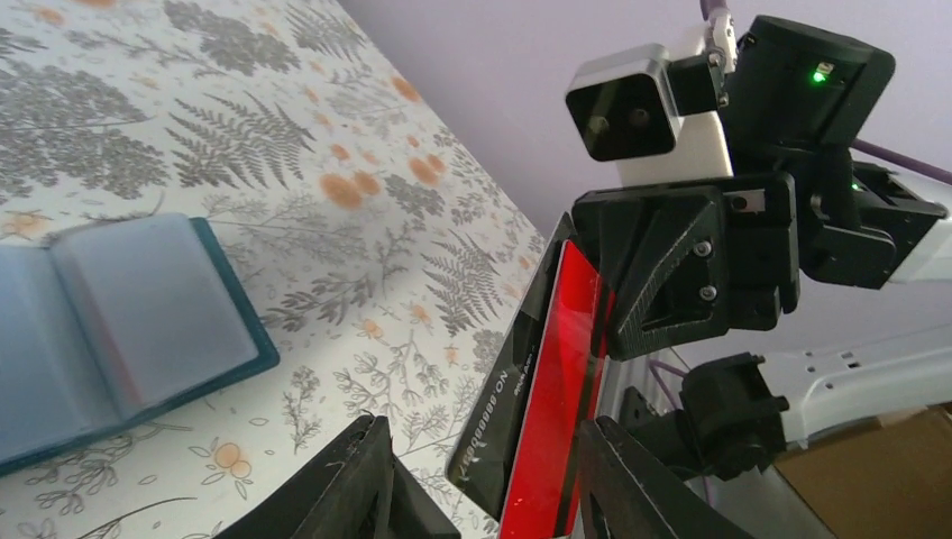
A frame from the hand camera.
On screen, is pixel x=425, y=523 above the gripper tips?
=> No.
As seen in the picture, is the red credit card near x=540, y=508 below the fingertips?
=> Yes.
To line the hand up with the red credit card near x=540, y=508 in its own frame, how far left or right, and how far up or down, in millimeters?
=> It's 15 mm right and 44 mm down.
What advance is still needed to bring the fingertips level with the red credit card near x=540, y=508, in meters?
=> 0.021 m.
